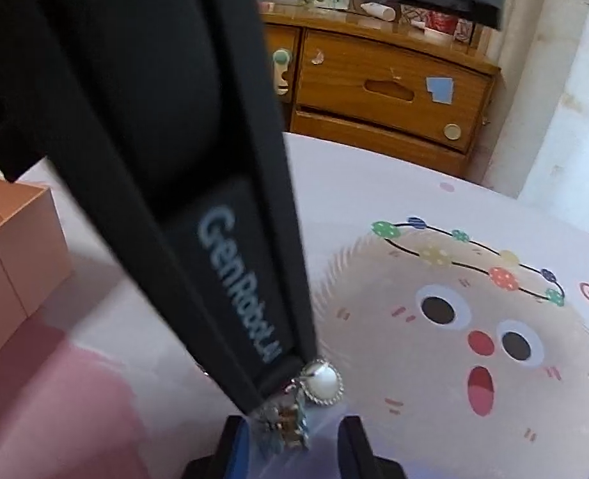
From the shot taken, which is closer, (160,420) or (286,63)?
(160,420)

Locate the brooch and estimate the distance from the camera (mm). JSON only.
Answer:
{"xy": [285, 428], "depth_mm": 121}

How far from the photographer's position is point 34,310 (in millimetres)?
152

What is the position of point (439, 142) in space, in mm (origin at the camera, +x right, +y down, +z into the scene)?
(263, -189, 676)

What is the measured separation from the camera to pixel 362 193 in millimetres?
256

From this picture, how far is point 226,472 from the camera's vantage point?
0.078m

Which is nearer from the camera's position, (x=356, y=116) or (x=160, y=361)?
(x=160, y=361)

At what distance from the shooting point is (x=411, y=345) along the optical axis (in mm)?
160

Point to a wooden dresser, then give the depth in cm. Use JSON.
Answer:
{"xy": [387, 89], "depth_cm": 65.2}

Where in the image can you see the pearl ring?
[321, 385]

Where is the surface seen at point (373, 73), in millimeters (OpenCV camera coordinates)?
(137, -300, 642)

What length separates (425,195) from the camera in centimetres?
26.9

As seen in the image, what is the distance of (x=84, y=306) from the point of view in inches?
6.23

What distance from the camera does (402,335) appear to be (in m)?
0.163

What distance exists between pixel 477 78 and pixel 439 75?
6.7 centimetres

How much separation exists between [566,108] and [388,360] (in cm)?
33.1

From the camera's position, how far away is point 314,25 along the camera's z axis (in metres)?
0.616

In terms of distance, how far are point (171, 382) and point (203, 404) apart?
0.016 m

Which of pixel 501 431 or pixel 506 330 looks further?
pixel 506 330

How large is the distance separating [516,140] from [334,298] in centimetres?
44.1
